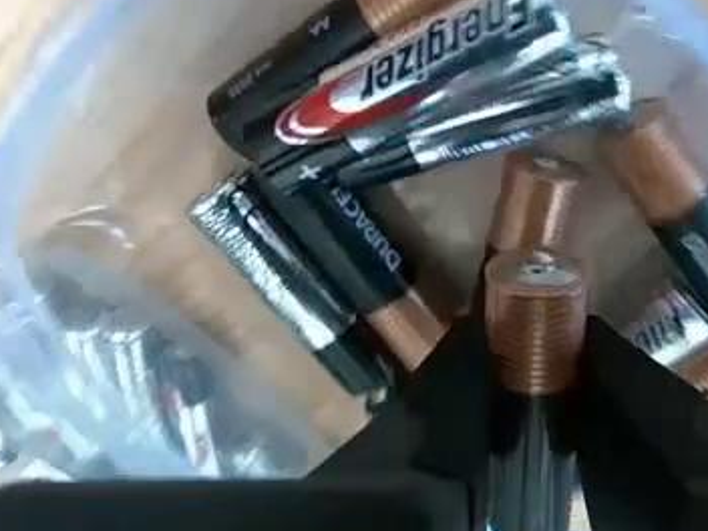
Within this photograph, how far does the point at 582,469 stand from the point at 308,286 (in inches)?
2.44

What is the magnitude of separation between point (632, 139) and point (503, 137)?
0.074ft

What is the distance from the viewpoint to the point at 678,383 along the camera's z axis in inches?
2.91

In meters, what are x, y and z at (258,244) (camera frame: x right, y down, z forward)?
(-0.017, -0.004, 0.127)

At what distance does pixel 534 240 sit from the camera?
0.097 metres

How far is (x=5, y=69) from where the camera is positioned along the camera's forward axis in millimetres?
158

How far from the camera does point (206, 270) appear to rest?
0.160 metres

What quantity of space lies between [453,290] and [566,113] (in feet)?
0.163

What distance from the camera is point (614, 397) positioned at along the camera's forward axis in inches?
2.89

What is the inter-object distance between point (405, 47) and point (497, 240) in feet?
0.114

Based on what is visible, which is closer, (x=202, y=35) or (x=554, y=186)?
(x=554, y=186)

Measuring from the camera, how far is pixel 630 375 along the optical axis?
0.078m

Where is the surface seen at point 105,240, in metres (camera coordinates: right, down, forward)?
(-0.057, -0.006, 0.165)

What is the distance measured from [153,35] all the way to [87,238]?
5.1cm

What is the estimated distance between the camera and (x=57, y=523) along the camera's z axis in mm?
39

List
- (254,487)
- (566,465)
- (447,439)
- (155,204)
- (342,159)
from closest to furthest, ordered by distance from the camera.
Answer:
(254,487), (447,439), (566,465), (342,159), (155,204)

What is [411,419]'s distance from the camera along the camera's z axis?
7.0 cm

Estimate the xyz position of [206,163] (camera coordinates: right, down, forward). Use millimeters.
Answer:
(-32, -23, 151)

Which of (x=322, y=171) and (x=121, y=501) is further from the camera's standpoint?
(x=322, y=171)

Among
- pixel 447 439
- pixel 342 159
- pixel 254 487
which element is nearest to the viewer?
pixel 254 487

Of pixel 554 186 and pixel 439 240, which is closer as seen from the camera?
pixel 554 186

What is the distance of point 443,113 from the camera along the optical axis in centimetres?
10.7

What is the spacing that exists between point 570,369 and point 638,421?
0.060ft
